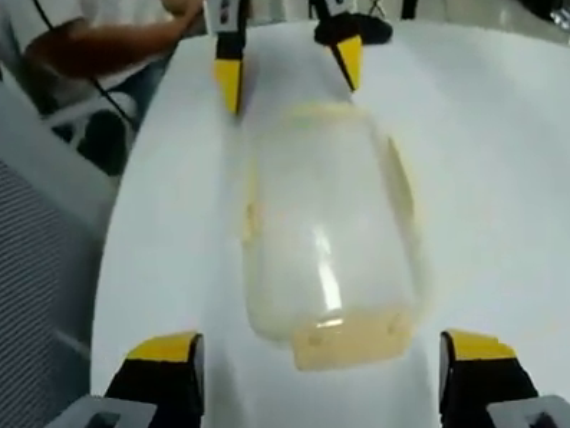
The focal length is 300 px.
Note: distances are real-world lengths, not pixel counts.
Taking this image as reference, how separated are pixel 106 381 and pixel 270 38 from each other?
0.41 meters

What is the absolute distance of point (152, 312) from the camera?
17.6cm

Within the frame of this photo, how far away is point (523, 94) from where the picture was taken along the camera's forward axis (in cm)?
26.4

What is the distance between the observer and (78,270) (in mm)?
198

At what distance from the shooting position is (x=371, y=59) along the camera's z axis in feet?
1.01

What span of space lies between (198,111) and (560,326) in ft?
1.17

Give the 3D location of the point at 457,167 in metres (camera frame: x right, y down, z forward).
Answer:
(0.136, -0.036, 0.213)

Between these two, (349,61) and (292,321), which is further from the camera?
(349,61)

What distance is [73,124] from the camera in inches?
19.08

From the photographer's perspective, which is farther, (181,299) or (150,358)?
(181,299)

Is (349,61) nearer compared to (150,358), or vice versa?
(150,358)

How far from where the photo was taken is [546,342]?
129 millimetres

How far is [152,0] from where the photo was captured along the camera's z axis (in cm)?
55.8

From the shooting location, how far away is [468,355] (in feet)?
0.27

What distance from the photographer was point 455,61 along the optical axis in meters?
0.30

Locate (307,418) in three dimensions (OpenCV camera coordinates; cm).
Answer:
(0.9, 10.9, 13.5)

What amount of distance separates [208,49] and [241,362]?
368 millimetres

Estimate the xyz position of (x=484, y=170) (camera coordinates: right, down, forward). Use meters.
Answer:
(0.162, -0.034, 0.209)

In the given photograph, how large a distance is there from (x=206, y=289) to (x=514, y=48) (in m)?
0.54

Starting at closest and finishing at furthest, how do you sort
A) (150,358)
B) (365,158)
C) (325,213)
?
(150,358) → (325,213) → (365,158)

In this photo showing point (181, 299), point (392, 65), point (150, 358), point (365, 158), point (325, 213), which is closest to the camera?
point (150, 358)

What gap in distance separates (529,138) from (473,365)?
26.4cm

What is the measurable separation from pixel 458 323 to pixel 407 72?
26.4cm
